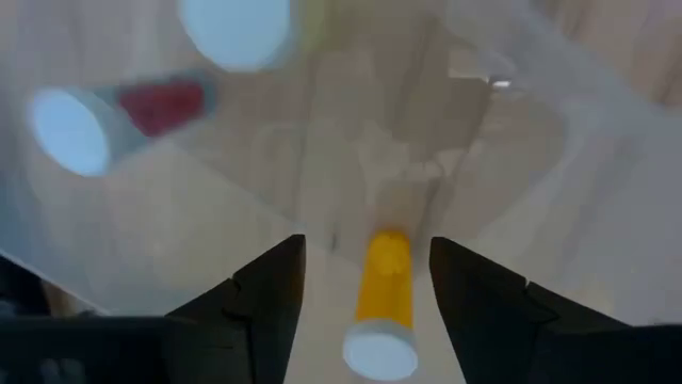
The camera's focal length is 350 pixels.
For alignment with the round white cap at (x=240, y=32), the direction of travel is left.
